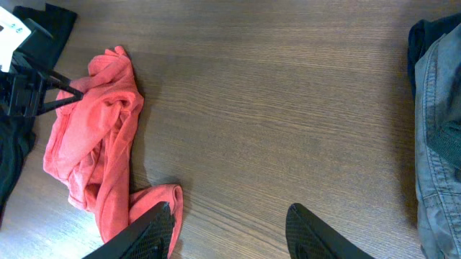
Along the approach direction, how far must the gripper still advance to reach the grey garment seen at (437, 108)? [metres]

0.150

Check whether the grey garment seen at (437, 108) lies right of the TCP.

yep

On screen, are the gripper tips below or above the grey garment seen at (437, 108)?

below

